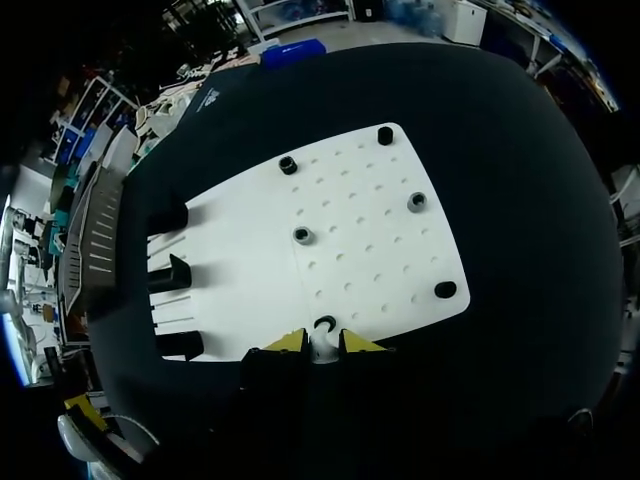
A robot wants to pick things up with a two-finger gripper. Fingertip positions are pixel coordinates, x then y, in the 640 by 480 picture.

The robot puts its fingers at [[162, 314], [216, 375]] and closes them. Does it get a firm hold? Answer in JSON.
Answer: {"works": true}

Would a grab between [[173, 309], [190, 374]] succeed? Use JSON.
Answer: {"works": true}

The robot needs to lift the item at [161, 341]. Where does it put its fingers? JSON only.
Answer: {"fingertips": [[180, 319], [191, 364]]}

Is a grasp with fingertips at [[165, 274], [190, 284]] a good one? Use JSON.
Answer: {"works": false, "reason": "too_narrow"}

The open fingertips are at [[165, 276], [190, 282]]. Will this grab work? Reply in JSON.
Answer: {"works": false, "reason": "too_narrow"}

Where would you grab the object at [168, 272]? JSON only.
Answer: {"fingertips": [[161, 259], [167, 310]]}

